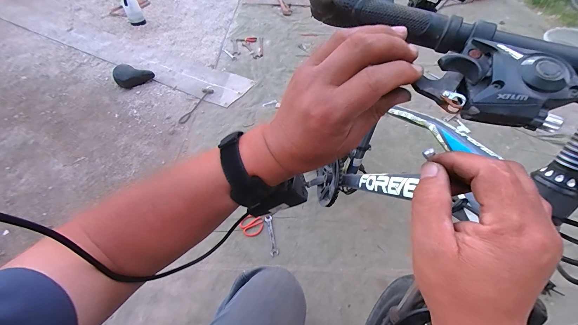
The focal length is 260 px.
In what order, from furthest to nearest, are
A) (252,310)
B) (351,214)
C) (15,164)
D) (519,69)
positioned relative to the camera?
(15,164) > (351,214) > (252,310) > (519,69)

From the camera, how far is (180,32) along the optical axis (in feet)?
6.899

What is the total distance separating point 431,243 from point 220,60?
1.953m

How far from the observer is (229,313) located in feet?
1.445

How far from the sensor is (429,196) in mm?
182

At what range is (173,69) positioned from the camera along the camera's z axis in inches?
72.27

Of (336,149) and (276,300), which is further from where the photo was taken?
(276,300)

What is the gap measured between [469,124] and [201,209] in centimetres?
155.3

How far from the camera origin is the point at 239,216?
1.084 meters

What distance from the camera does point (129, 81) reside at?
5.456ft

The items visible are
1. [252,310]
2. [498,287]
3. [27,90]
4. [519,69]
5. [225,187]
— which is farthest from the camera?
[27,90]

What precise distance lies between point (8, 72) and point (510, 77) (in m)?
2.890

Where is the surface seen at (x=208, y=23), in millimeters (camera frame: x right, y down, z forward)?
(-660, -1140, 2128)

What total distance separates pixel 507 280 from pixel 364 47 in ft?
0.550

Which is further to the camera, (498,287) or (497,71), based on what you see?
(497,71)

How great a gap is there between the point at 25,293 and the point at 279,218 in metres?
0.884

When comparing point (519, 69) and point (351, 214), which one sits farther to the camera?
point (351, 214)

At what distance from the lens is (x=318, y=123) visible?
7.80 inches

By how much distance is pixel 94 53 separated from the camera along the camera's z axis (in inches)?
82.06

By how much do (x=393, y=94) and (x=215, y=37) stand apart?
212.1cm

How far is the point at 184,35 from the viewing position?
6.786 ft

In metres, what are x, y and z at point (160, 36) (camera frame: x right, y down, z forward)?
(-1.039, -1.019, 2.104)

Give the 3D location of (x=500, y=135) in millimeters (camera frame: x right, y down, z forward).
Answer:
(1021, -129, 1253)
